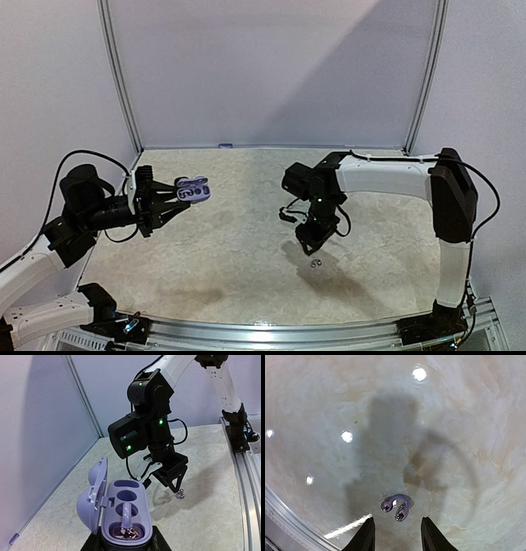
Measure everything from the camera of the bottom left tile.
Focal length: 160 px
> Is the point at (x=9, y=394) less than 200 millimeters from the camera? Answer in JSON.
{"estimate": false}
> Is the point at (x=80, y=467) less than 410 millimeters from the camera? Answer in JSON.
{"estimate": false}
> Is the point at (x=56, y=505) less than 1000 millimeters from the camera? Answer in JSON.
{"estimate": true}
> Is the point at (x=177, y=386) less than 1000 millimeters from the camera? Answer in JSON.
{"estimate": true}
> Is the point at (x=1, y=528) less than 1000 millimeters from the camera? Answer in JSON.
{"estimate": true}
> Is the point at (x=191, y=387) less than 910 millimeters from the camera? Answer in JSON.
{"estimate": true}
